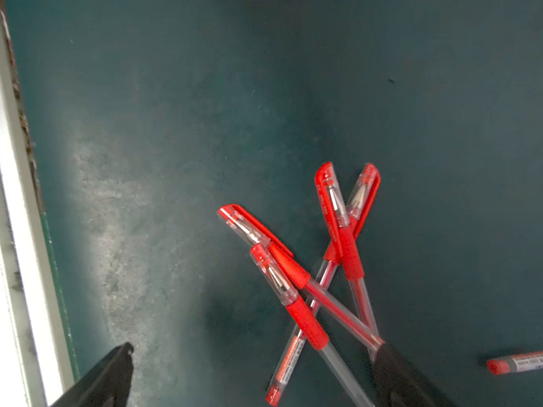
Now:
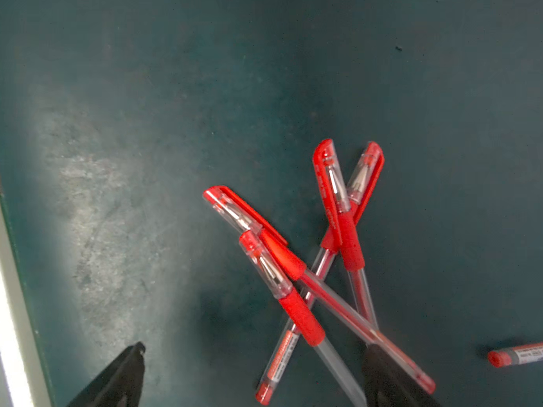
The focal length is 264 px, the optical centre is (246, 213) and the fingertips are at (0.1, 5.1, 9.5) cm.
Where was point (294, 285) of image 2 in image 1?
[299, 293]
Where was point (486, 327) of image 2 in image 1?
[484, 335]
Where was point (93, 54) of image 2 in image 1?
[122, 91]
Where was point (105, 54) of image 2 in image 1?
[133, 91]
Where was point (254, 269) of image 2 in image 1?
[263, 278]
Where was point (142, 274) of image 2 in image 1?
[163, 283]
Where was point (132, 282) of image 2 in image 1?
[154, 290]
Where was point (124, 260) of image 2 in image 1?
[148, 270]
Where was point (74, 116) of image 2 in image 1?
[106, 145]
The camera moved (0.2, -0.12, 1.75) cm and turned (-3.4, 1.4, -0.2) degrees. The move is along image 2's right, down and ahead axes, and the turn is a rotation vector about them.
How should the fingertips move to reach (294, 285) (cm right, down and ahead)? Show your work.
In image 1: (299, 293)
Lens distortion: small
With the camera's turn undone = (299, 293) rotated by (3.4, -1.4, 0.2) degrees = (291, 276)
Shift in y = 276 - 285 = -9 px, too small to triangulate
Estimated depth ≈ 15.1 cm
Right of the camera ≈ 2.7 cm
Down from the camera ≈ 3.9 cm
Offset = (right, down, depth) - fingertips = (2.7, 3.9, 15.1) - (0.1, 5.1, 9.5) = (2.6, -1.2, 5.6) cm
Between the fingers? no
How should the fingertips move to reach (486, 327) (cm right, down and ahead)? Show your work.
In image 1: (484, 335)
Lens distortion: small
With the camera's turn undone = (484, 335) rotated by (3.4, -1.4, 0.2) degrees = (467, 315)
Shift in x = 467 - 486 = -19 px
Pixels from centre = 467 - 246 = 221 px
Depth = (focal length * move right - pixels from centre * move ahead) / shift = (264 * 0.2 - 221 * 1.75) / (-19) = (52.8 - 386.75) / (-19) = -333.95 / (-19) = 17.6 cm
Right of the camera ≈ 16.0 cm
Down from the camera ≈ 7.1 cm
Offset = (right, down, depth) - fingertips = (16.0, 7.1, 17.6) - (0.1, 5.1, 9.5) = (15.9, 2.0, 8.1) cm
Between the fingers? no
